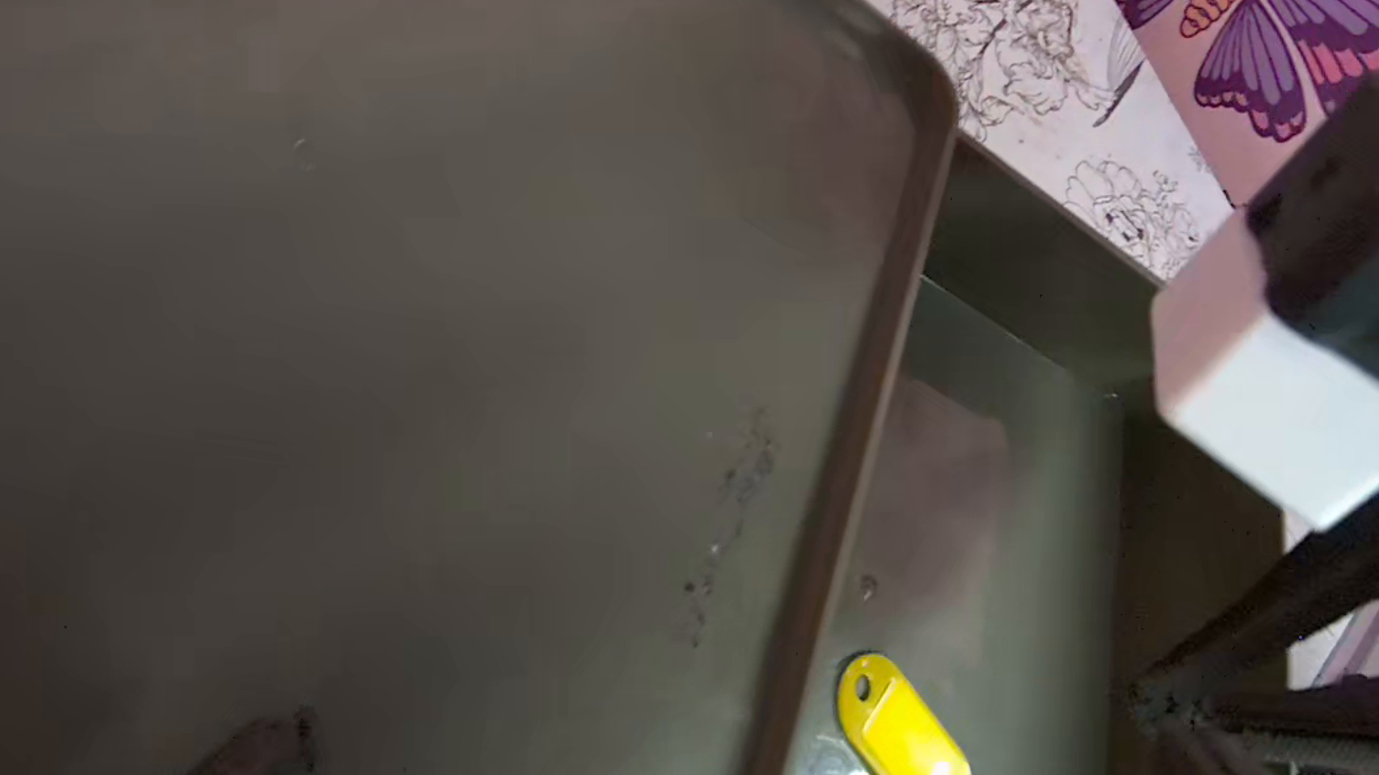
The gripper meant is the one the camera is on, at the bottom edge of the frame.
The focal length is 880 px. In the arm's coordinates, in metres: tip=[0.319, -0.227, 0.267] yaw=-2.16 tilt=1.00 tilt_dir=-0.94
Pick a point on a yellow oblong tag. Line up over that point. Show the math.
Yellow oblong tag: pixel (916, 762)
Spot straight below the gripper: (593, 758)
Offset right in the picture ≈ 0.106 m
Offset up in the picture ≈ -0.005 m
Picture right, in the arm's axes = (cos(yaw), sin(yaw)) = (cos(-2.16), sin(-2.16)) = (-0.556, -0.831)
Picture up, in the arm's axes = (-sin(yaw), cos(yaw)) = (0.831, -0.556)
Move = offset right × picture right + offset up × picture up = 0.106 × (-0.556, -0.831) + (-0.005) × (0.831, -0.556) = (-0.063, -0.085) m
Target = tip + move = (0.319, -0.227) + (-0.063, -0.085) = (0.256, -0.312) m
Length of the move = √((-0.063)² + (-0.085)²) = 0.106 m
Already lined up (within 0.02 m)? 0.106 ≥ 0.02, so no
